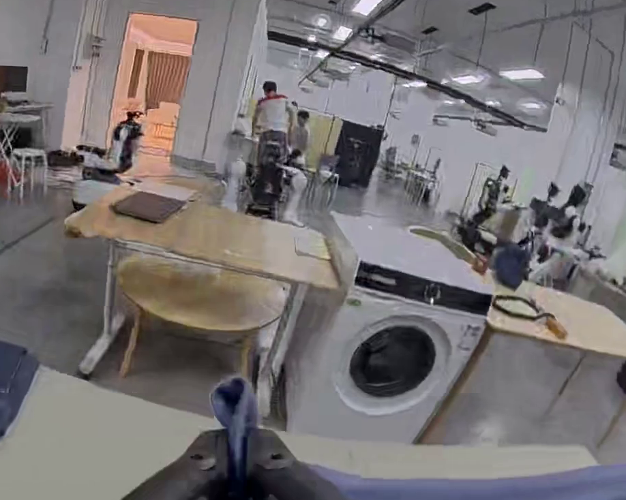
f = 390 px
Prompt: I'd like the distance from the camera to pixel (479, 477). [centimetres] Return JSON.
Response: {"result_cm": 88.1}

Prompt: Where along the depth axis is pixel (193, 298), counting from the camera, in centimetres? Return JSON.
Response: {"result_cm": 154.1}

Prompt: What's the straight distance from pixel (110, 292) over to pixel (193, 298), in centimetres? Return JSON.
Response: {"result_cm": 38.4}

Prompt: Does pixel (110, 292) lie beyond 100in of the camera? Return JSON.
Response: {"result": false}

